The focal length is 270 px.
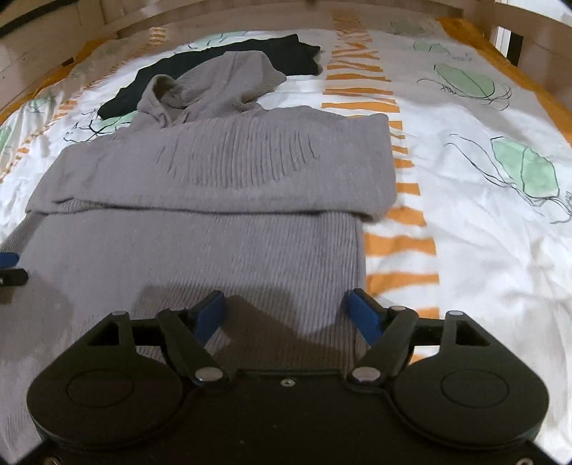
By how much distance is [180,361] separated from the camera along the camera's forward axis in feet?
0.201

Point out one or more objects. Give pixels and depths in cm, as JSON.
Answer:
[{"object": "bedsheet", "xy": [465, 215], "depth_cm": 17.1}]

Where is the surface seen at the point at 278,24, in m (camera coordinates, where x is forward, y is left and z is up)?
(0.686, 0.036, 0.702)

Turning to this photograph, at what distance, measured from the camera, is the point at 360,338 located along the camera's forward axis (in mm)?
125

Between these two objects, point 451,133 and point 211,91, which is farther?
point 211,91

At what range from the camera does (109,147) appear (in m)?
0.249

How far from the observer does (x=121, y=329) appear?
7.1cm

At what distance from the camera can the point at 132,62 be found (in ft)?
2.282

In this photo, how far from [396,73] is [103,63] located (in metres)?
1.076

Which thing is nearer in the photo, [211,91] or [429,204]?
[429,204]

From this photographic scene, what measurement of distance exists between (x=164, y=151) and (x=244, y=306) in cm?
17.6

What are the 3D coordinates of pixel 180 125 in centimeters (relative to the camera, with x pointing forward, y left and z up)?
(24.9, 11.5, 11.7)

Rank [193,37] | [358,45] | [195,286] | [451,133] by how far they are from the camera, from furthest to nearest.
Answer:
[193,37], [358,45], [451,133], [195,286]

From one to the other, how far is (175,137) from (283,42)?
40.0 cm

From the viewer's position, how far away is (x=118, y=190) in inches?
8.31

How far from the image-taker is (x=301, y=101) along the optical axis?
0.315 meters

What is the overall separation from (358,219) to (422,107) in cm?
22.9

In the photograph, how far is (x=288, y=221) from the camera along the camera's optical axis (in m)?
0.177
